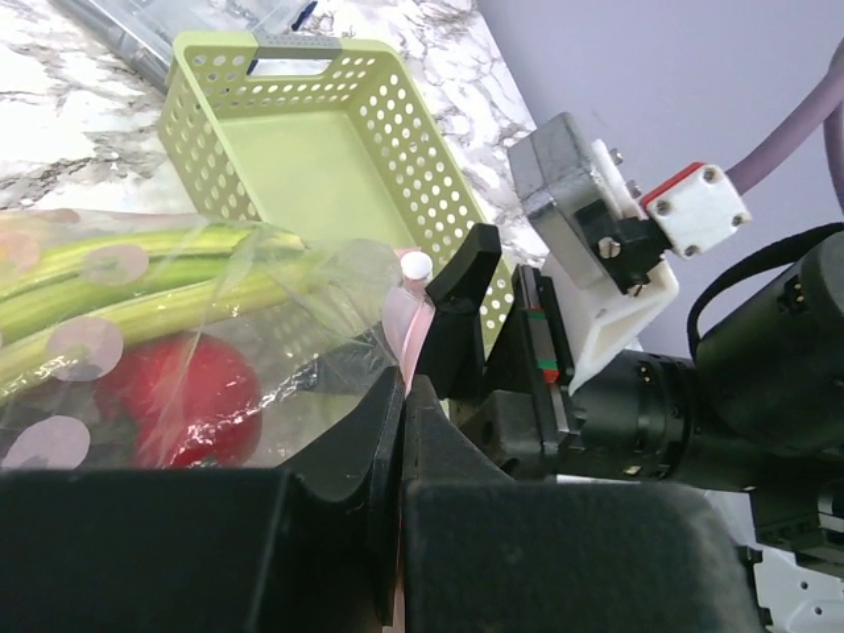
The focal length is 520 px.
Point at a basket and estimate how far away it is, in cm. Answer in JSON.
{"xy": [332, 154], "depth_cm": 47.8}
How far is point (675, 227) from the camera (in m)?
0.140
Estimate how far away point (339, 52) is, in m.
0.413
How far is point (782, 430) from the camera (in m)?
0.170
